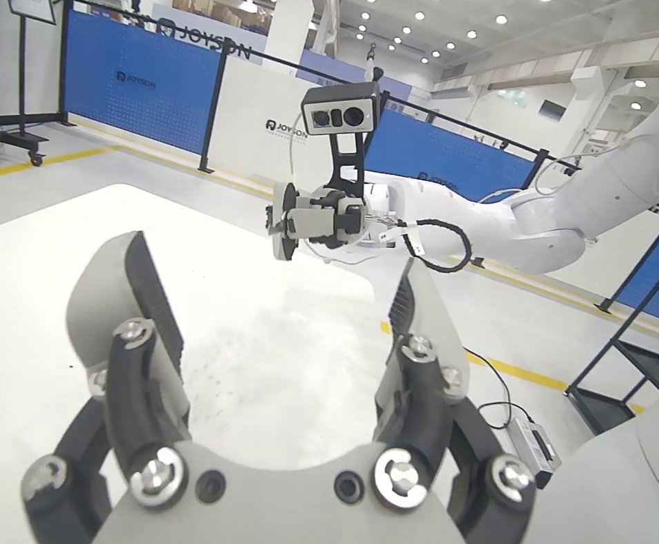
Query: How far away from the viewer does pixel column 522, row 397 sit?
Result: It's roughly 188.3cm from the lens.
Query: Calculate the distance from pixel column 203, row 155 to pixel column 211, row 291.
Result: 312.7cm
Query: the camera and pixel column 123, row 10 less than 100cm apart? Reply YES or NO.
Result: NO
